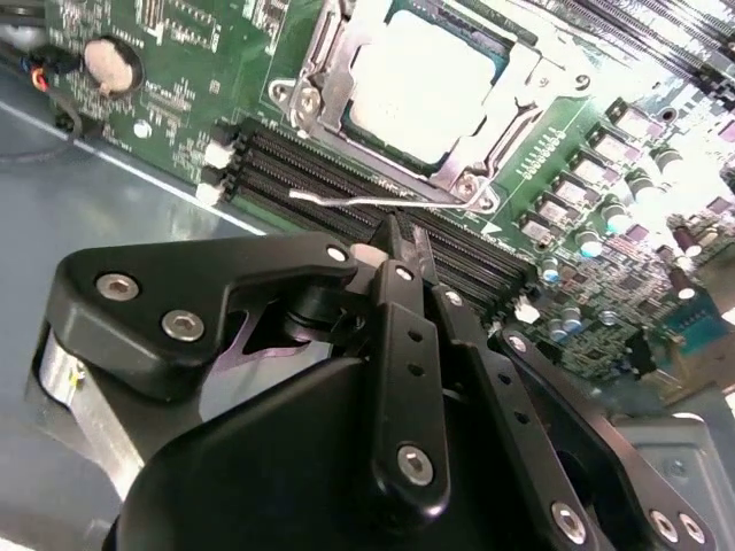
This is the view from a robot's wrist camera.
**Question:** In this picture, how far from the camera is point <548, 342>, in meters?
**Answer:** The camera is 0.233 m from point <548, 342>.

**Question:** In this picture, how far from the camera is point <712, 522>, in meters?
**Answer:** The camera is 0.151 m from point <712, 522>.

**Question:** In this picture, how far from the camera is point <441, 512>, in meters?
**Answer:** The camera is 0.062 m from point <441, 512>.

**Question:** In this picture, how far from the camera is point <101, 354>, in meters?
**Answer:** The camera is 0.070 m from point <101, 354>.

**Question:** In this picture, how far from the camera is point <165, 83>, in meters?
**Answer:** The camera is 0.186 m from point <165, 83>.

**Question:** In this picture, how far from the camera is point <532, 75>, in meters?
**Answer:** The camera is 0.151 m from point <532, 75>.

